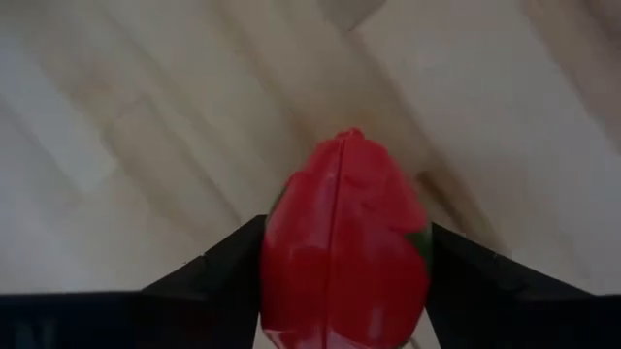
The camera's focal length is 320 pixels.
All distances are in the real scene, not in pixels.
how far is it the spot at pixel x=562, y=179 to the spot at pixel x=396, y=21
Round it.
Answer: roughly 7 centimetres
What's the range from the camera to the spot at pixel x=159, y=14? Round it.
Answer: roughly 10 centimetres
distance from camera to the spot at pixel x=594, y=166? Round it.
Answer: roughly 9 centimetres
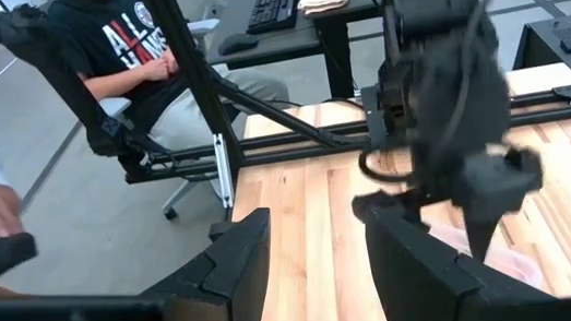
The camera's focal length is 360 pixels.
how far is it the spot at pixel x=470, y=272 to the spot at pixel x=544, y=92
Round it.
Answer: roughly 89 centimetres
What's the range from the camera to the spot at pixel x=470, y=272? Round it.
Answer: roughly 7 centimetres
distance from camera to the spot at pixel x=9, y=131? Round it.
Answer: roughly 301 centimetres
